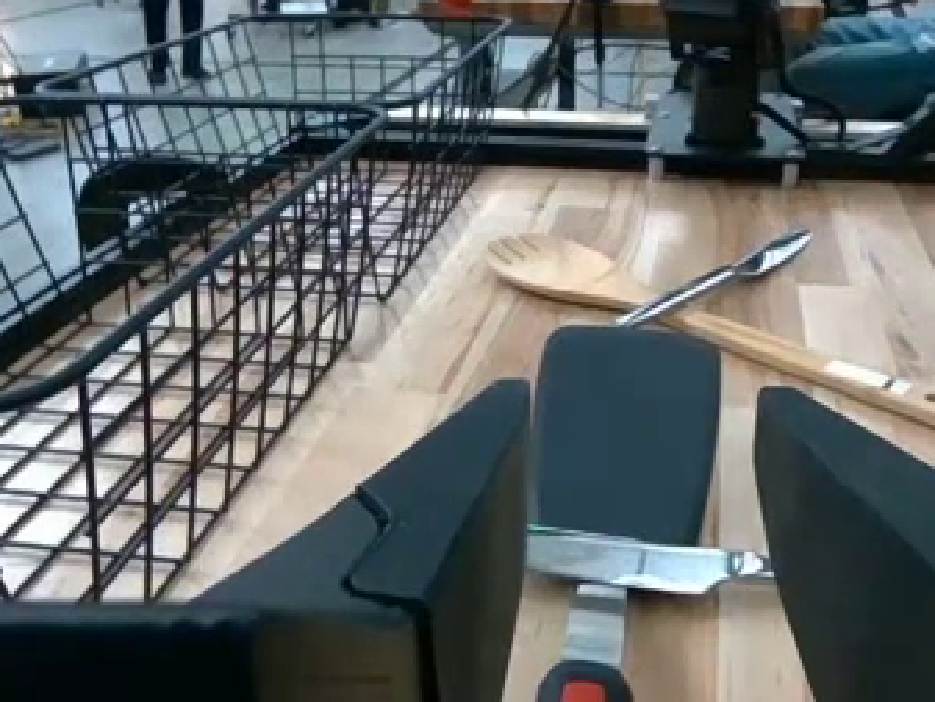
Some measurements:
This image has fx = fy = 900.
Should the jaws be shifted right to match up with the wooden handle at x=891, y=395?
yes
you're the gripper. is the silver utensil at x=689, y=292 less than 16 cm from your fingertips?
no
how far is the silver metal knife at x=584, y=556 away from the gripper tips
19.9 cm
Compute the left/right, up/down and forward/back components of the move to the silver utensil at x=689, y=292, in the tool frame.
4.7 cm right, 10.8 cm down, 33.7 cm forward
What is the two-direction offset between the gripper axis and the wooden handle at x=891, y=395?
12.3 cm right, 11.9 cm down
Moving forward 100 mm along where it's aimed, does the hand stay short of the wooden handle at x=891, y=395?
yes
